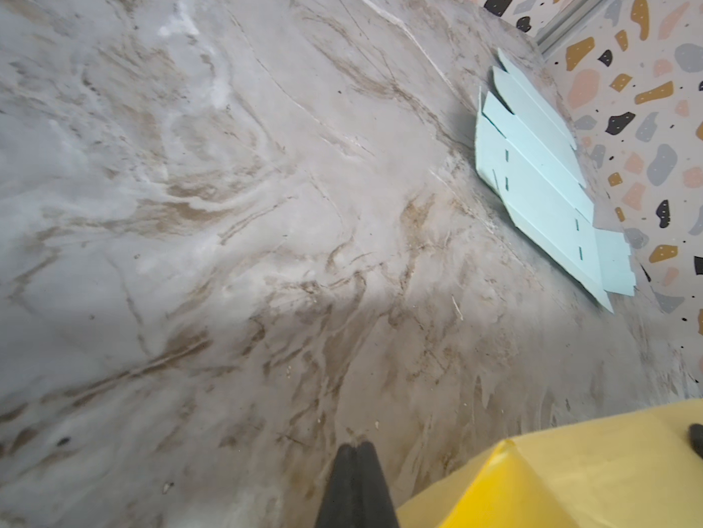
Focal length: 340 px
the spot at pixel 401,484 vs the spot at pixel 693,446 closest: The spot at pixel 693,446
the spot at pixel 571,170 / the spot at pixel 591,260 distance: 5.4 inches
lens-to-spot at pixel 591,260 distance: 17.1 inches
